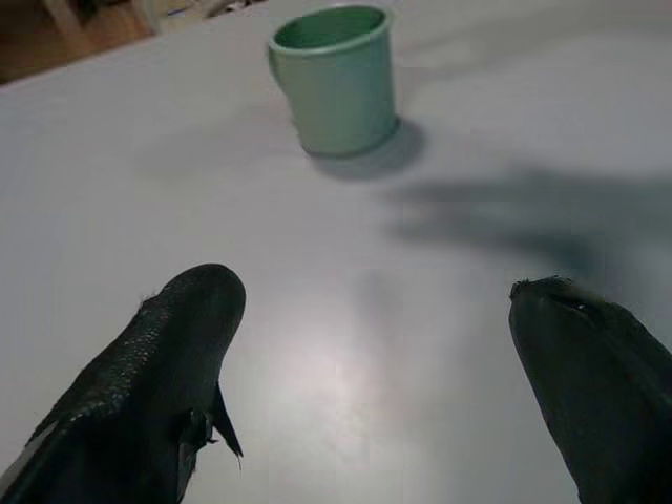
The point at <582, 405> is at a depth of 7.5 cm.
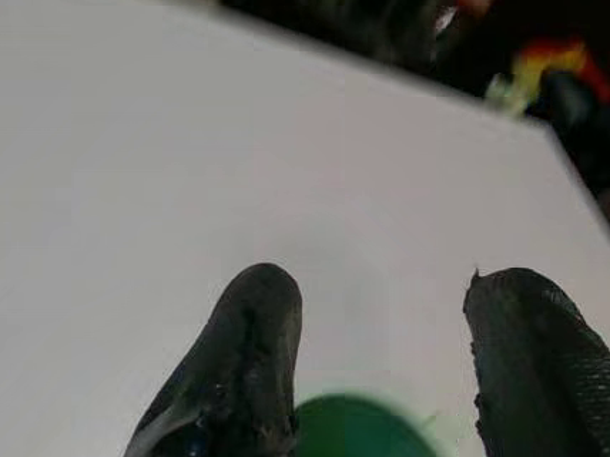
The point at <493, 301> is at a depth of 8.7 cm.
